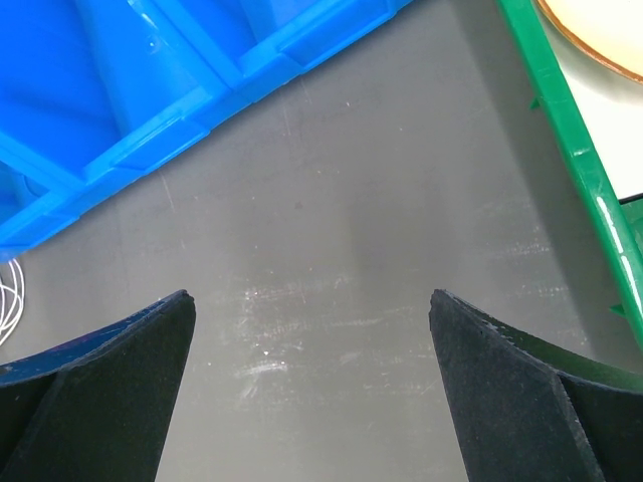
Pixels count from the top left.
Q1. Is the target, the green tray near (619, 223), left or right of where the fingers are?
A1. The green tray near (619, 223)? right.

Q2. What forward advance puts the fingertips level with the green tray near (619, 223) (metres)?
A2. 0.040m ahead.

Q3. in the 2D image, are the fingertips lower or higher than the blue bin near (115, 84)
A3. In the 2D image, the fingertips appear lower than the blue bin near (115, 84).

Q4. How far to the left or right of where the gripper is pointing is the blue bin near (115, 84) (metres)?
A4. My estimate is 0.185m left.

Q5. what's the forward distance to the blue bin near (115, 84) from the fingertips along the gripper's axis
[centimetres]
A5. That'd be 26.3cm.

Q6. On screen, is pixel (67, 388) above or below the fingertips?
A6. Pixel (67, 388) appears below the fingertips in the photo.

